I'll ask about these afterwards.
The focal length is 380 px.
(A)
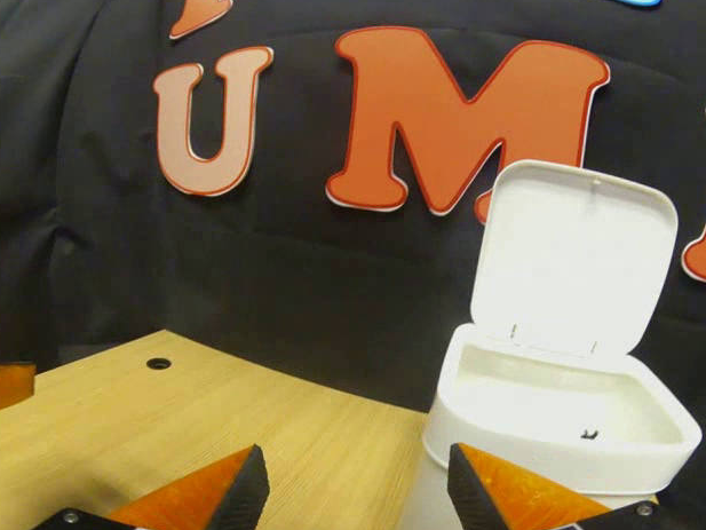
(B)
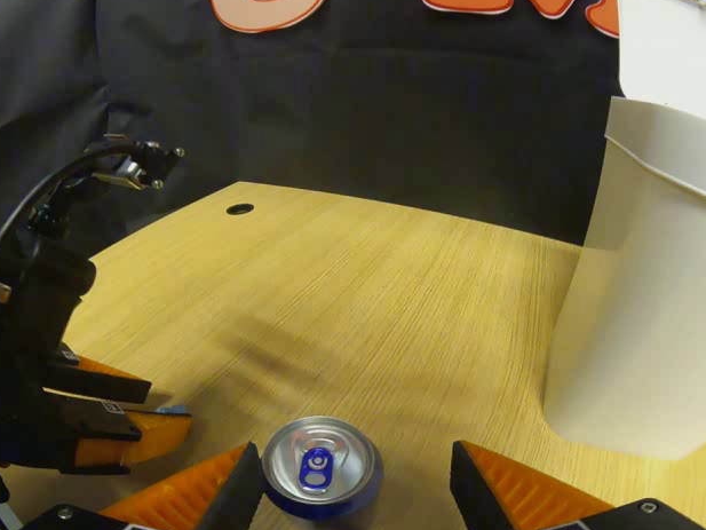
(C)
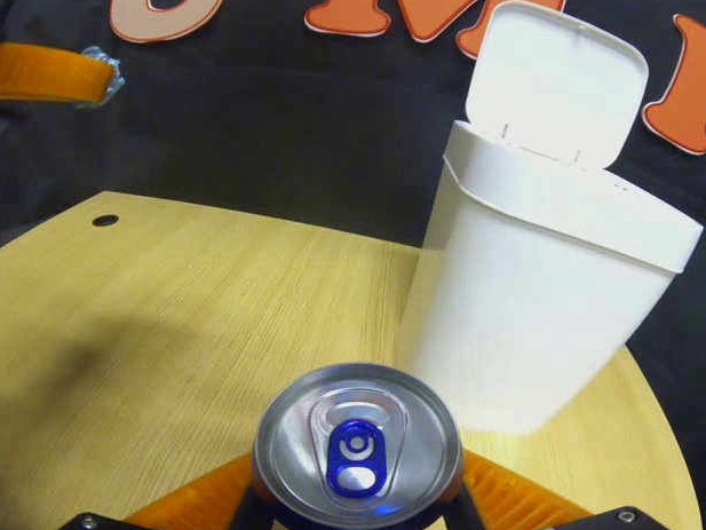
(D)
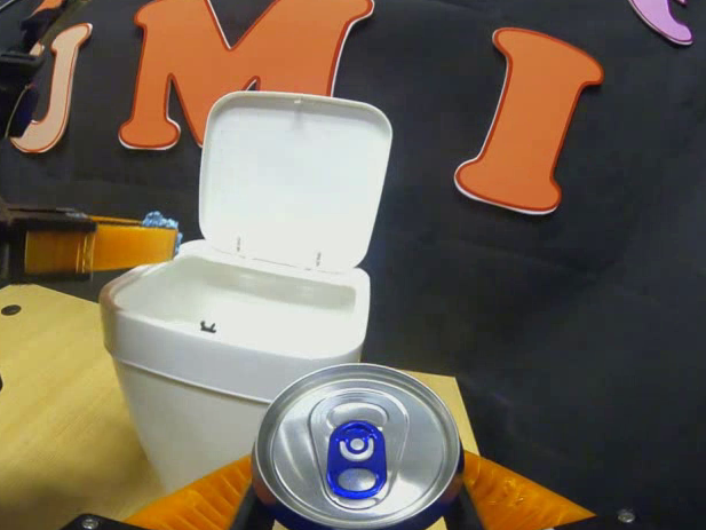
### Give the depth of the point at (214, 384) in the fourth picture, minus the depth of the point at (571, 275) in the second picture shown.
-239 mm.

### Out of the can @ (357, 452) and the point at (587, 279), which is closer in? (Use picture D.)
The can @ (357, 452).

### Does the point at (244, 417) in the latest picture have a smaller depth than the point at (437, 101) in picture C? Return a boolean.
True

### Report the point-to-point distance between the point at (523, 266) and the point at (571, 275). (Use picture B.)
74 mm.

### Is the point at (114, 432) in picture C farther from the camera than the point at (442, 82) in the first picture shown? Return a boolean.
False

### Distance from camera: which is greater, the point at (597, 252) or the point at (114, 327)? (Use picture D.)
The point at (597, 252).

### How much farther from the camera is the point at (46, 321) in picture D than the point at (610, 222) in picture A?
280 mm.

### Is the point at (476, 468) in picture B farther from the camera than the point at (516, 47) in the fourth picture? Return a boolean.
False

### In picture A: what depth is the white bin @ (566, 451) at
146 mm.

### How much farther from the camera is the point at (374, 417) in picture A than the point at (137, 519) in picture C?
508 mm.

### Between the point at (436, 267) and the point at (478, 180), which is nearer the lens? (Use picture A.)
The point at (478, 180).

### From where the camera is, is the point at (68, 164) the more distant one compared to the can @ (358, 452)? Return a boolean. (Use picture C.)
True

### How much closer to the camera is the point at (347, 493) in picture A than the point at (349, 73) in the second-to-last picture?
65 mm.

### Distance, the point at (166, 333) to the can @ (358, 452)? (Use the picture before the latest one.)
351 mm.

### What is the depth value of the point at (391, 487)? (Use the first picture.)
404 mm.

